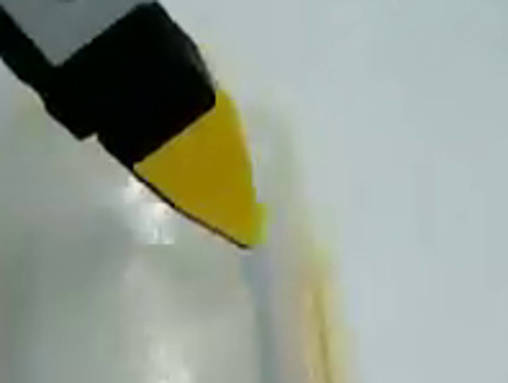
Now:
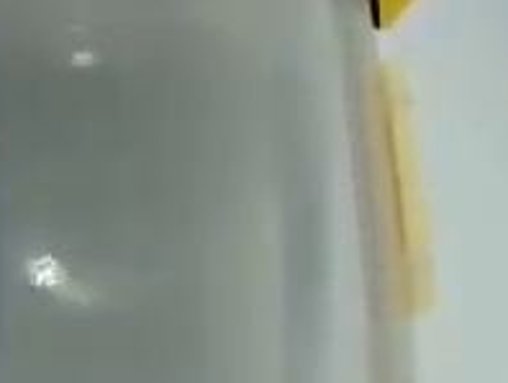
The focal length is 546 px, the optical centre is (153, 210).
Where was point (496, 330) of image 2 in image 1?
out of view
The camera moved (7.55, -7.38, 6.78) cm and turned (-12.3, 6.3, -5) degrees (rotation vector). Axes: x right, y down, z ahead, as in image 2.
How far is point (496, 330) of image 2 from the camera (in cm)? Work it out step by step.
Match in image 1: out of view, so can't triangulate
Depth by eye ≈ 19.0 cm
